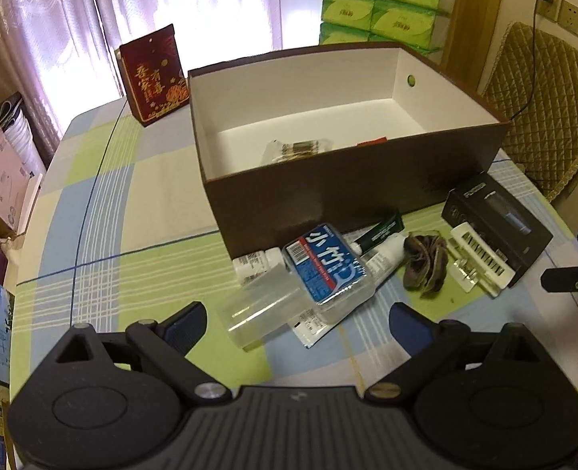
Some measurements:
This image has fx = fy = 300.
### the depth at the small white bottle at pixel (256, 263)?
281 mm

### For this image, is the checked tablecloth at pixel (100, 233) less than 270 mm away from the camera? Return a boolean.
false

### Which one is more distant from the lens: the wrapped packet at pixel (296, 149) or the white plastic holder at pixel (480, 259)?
the wrapped packet

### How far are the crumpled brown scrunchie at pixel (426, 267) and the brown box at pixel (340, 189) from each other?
105 mm

